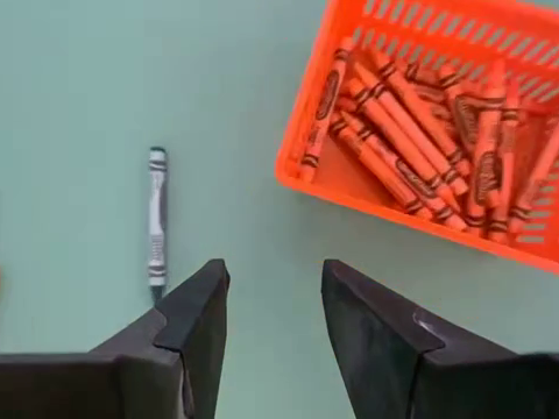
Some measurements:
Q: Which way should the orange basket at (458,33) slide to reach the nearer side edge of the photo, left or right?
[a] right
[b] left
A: [a]
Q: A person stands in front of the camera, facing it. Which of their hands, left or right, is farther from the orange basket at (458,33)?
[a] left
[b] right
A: [b]
